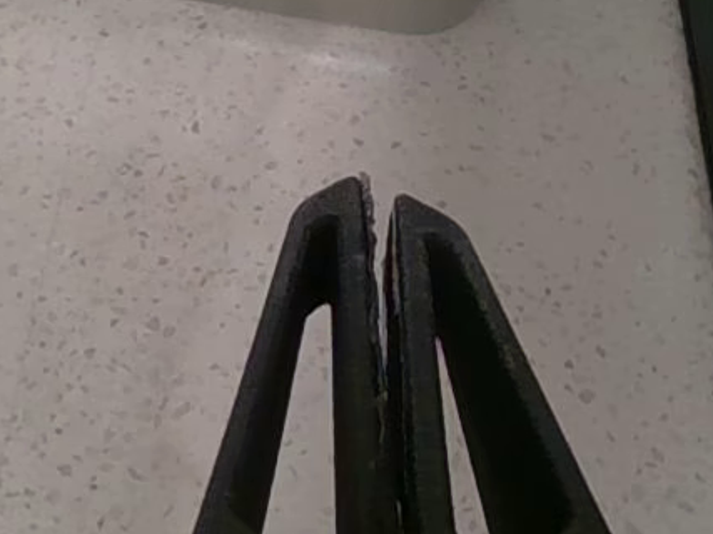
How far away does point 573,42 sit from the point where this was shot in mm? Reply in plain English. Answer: The camera sees point 573,42 at a depth of 370 millimeters.
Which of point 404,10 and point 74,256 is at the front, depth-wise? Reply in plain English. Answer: Between point 404,10 and point 74,256, the one that comes first in depth is point 74,256.
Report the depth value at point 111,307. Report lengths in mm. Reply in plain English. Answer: Relative to the camera, point 111,307 sits at a depth of 299 millimeters.
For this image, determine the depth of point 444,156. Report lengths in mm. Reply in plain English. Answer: In this image, the depth of point 444,156 is roughly 339 millimeters.
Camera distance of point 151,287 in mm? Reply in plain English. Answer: Point 151,287 is at a depth of 304 millimeters.
